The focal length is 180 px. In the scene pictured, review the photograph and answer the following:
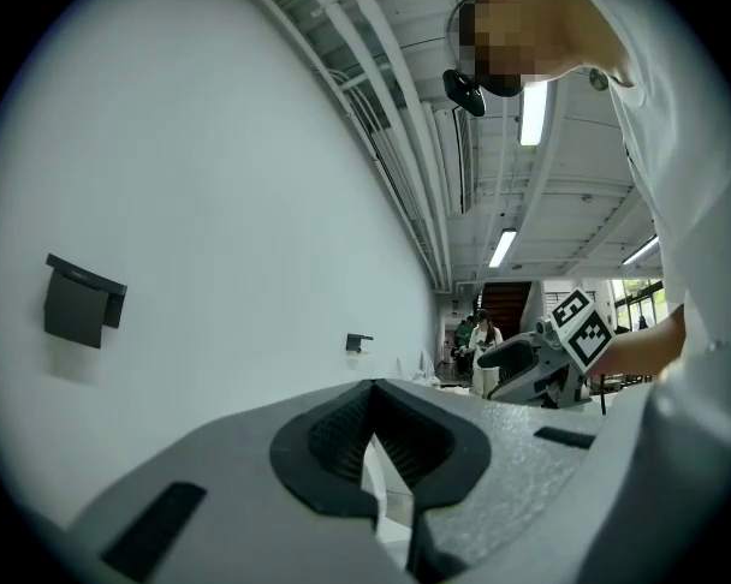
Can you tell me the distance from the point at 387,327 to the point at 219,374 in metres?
1.403

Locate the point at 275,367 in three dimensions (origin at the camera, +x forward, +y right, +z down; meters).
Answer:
(0.616, -0.336, 0.282)

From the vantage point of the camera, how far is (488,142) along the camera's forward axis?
126.9 cm

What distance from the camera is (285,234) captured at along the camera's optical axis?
0.681 m

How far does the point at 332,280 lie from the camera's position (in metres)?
0.956

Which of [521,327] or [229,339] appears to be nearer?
[229,339]

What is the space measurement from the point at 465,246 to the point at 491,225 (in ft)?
3.408

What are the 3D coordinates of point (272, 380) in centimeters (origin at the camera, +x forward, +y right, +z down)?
(59.6, -34.7, 32.8)

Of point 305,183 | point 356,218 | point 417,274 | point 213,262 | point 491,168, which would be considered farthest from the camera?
point 417,274

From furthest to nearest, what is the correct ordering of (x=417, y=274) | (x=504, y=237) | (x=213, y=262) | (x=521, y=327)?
(x=521, y=327), (x=417, y=274), (x=504, y=237), (x=213, y=262)

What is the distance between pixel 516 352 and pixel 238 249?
75.2 cm

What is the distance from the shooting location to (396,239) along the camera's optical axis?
1974 mm

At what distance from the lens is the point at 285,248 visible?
682mm

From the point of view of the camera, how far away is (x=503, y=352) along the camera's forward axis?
0.878ft

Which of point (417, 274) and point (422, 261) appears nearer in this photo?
point (417, 274)

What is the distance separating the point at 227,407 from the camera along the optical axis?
431 millimetres

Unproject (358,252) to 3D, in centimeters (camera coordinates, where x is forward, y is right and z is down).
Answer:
(122.4, -4.6, -26.8)

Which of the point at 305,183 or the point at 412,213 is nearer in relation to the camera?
the point at 305,183

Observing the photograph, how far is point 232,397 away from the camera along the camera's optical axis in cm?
45.2

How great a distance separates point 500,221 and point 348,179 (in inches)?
98.85

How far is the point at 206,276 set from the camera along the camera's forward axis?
16.51 inches

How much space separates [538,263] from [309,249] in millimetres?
4701

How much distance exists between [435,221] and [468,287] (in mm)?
2812
